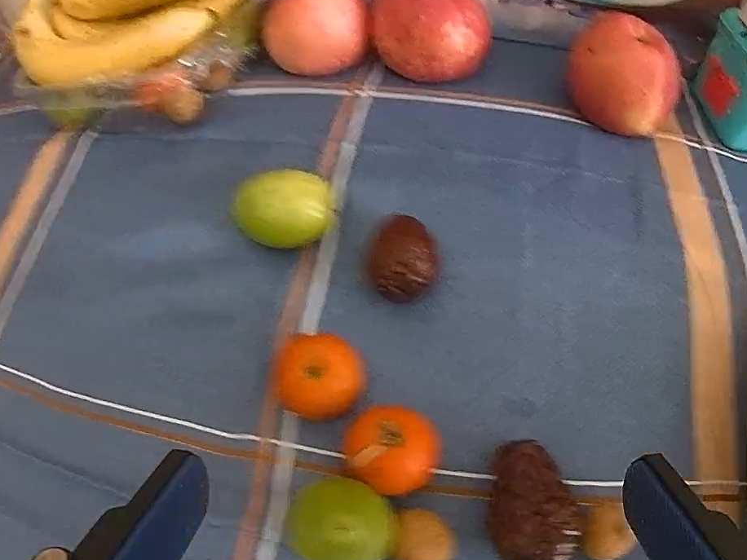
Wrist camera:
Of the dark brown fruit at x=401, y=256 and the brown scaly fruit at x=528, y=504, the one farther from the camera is the dark brown fruit.
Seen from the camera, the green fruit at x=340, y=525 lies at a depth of 15.0 centimeters.
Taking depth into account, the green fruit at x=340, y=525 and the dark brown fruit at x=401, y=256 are 11.5 centimeters apart.
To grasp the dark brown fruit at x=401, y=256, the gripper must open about 3.6 centimeters.
